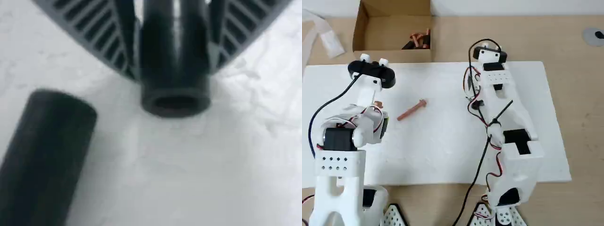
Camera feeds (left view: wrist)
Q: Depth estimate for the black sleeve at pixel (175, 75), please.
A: 8.7 cm
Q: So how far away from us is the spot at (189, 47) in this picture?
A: 8.9 cm
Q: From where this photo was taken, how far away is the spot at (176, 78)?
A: 8.7 cm
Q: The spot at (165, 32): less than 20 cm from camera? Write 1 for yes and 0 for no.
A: 1
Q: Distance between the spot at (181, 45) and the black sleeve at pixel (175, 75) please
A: 1.3 cm
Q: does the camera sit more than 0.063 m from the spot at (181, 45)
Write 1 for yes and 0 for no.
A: 1
